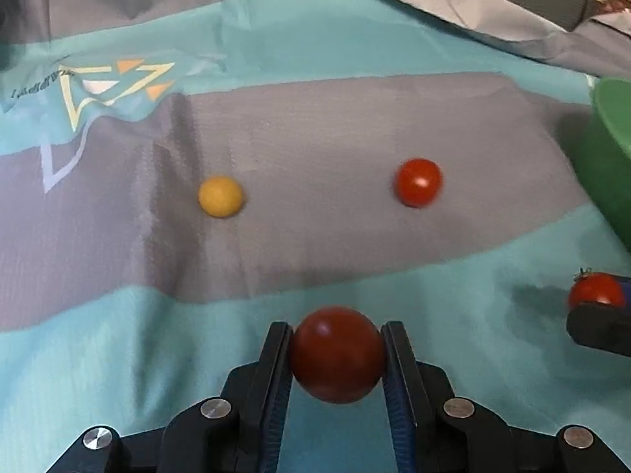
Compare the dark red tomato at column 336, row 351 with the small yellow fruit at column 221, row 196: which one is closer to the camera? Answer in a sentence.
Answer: In the depth comparison of the dark red tomato at column 336, row 351 and the small yellow fruit at column 221, row 196, the closer one is the dark red tomato.
